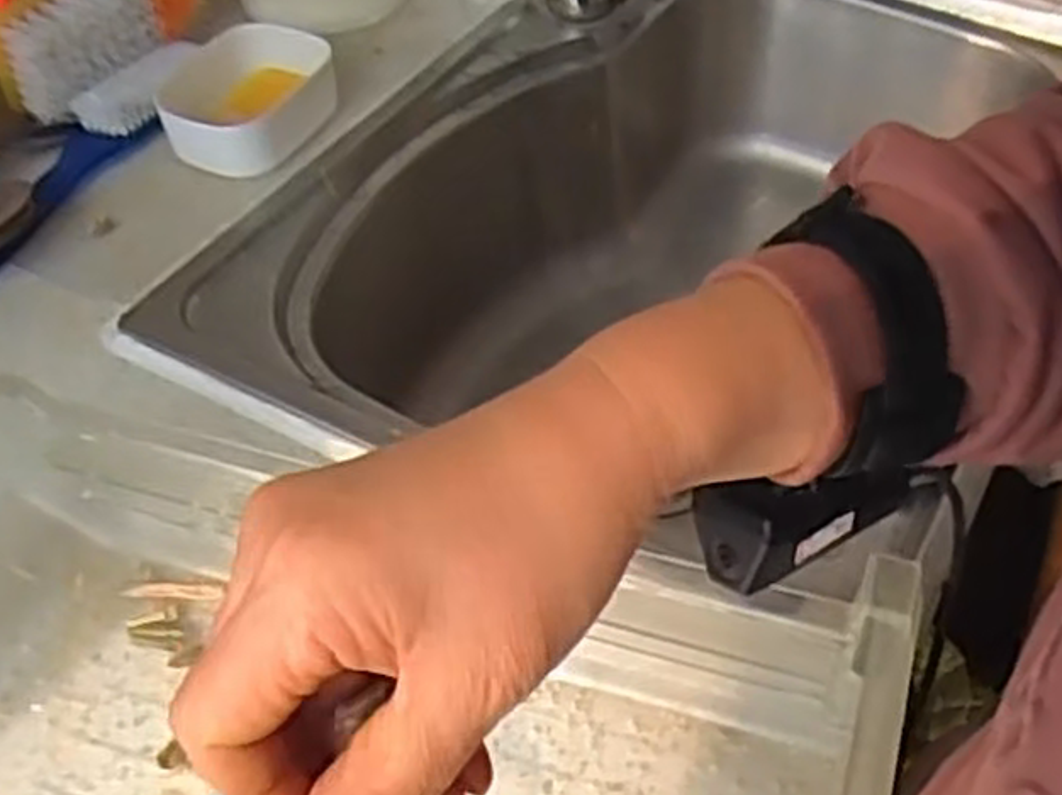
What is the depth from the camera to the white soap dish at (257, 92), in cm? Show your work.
Edge pixels: (155, 101), (338, 101)
Real size parallel to the image plane ≈ 11.1 cm
Size in the image = 338 − 155 = 183 px
Focal length ≈ 1180 px
Depth = focal length × real size / size in the image = 1180 × 11.1 / 183 = 71.6 cm
